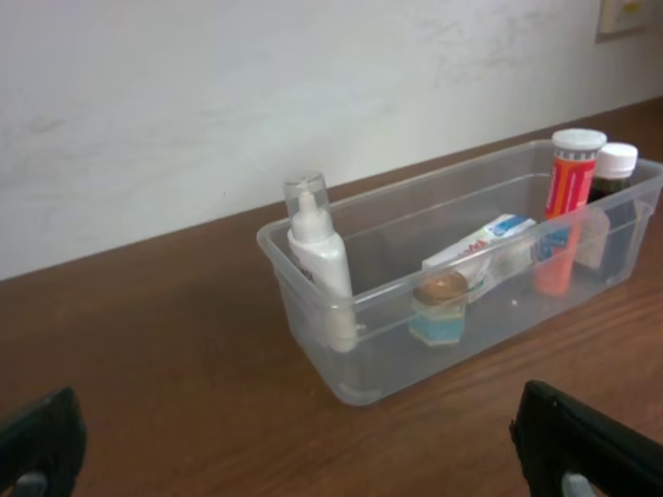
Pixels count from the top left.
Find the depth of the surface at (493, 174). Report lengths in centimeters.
44.9cm
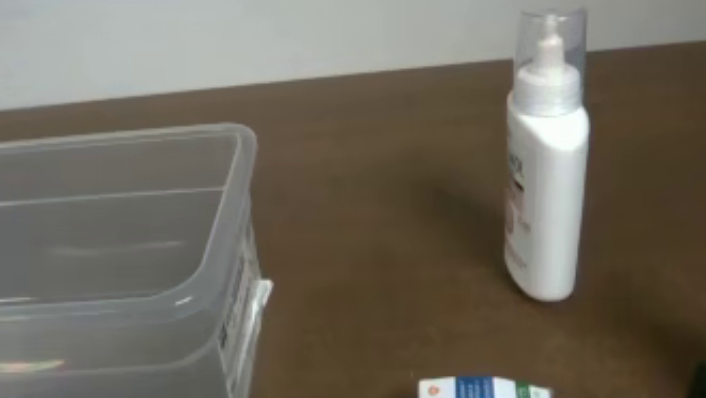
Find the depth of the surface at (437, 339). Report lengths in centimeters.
34.1cm
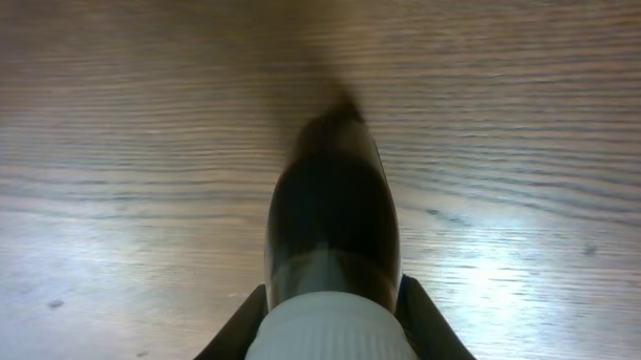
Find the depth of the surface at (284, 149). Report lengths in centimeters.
15.0cm
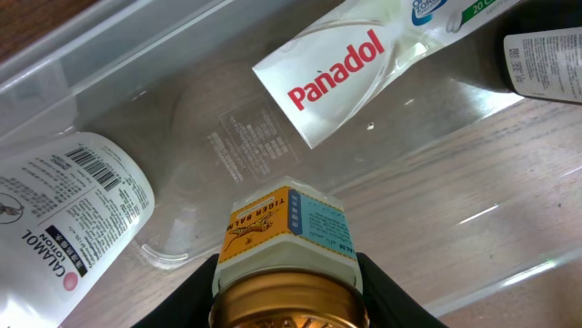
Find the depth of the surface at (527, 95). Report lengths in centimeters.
15.9cm
